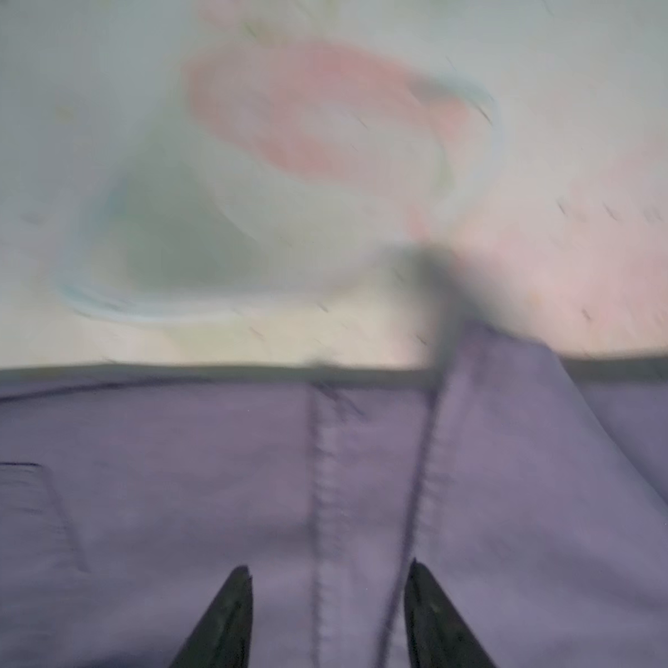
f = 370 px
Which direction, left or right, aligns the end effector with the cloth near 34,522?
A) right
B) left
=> B) left
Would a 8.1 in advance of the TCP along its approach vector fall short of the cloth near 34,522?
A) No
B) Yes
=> A) No
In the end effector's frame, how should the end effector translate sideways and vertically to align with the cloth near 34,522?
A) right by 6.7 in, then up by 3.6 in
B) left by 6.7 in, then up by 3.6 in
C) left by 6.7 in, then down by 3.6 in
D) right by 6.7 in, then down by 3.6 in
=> C) left by 6.7 in, then down by 3.6 in
